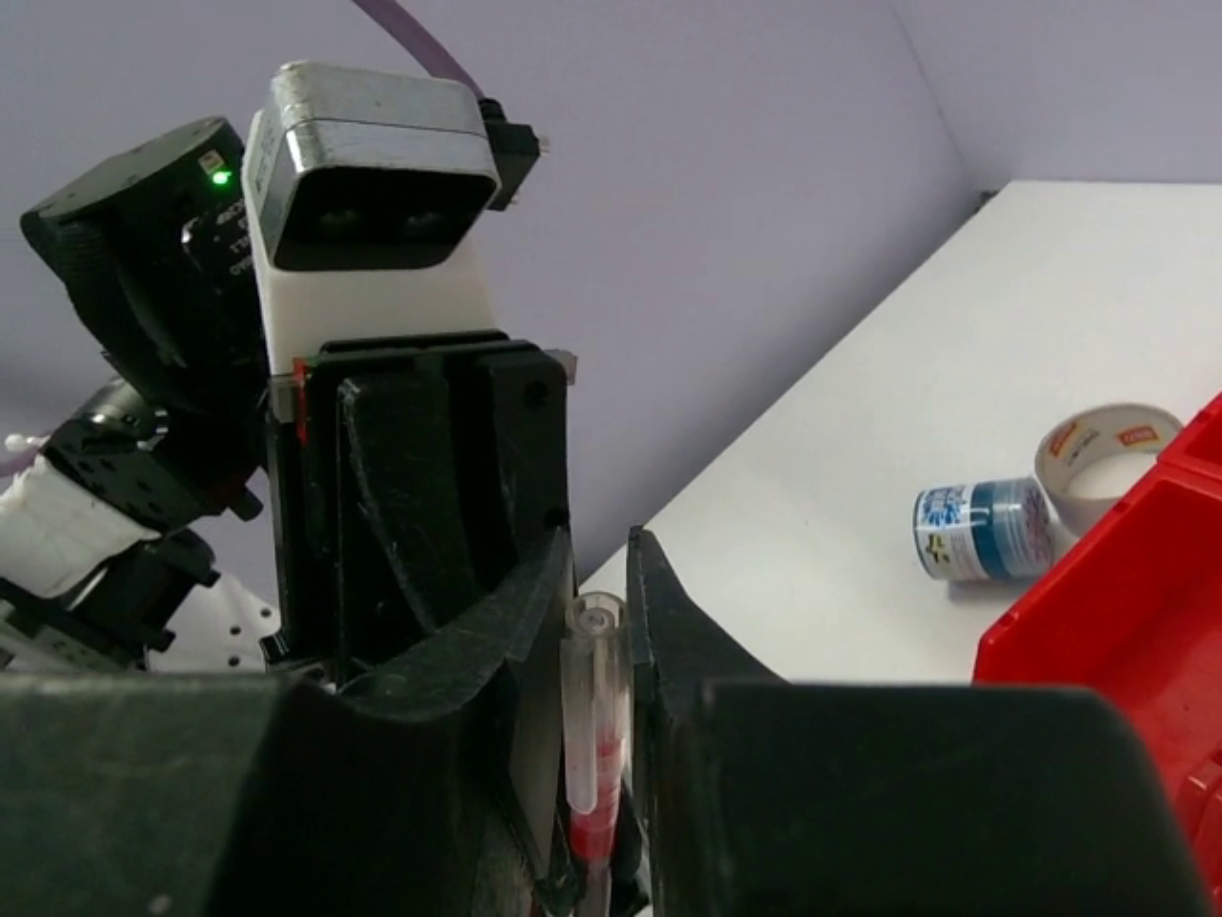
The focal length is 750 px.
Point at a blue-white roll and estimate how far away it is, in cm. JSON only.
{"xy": [986, 530], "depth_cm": 47.0}
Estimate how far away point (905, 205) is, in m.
0.867
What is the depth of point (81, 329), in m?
0.622
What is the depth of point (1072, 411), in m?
0.548
